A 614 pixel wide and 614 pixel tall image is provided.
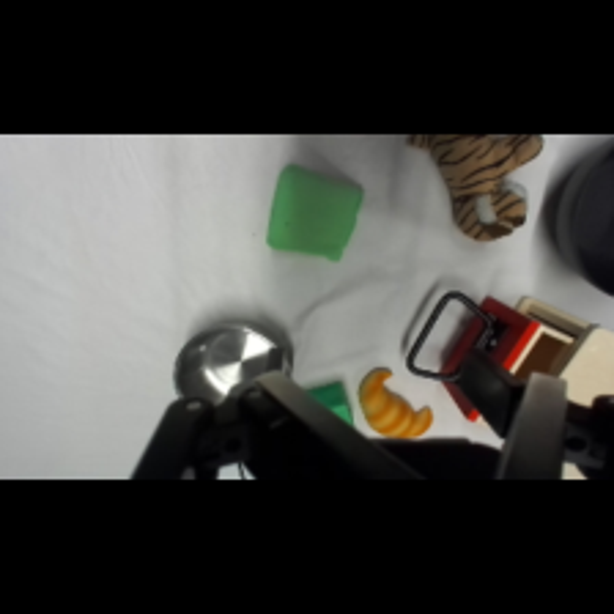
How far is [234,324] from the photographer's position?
410 mm

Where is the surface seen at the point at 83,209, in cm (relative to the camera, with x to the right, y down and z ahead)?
(-24.9, -11.3, 36.7)

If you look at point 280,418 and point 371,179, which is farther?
point 371,179

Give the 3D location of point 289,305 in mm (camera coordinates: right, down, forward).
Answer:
(-23, -7, 403)

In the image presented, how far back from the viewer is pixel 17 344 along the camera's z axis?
0.416 metres

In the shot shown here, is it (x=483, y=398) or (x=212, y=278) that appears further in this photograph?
(x=212, y=278)

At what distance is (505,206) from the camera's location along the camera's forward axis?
1.046 feet

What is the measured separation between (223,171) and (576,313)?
17.86 inches

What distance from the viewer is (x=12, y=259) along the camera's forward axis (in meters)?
0.384

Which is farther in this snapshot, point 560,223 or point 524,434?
point 560,223

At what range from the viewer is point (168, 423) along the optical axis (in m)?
0.095

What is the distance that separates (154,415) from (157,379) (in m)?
0.055

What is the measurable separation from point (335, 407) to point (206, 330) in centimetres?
17.9

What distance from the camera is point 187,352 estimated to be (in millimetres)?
405

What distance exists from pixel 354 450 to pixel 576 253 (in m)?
0.369

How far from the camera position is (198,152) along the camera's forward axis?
35.0cm

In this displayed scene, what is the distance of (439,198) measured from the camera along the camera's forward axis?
36.8 centimetres

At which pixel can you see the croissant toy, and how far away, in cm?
(393,404), 43.3 cm

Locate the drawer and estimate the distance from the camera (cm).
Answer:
(527, 344), 31.3 cm
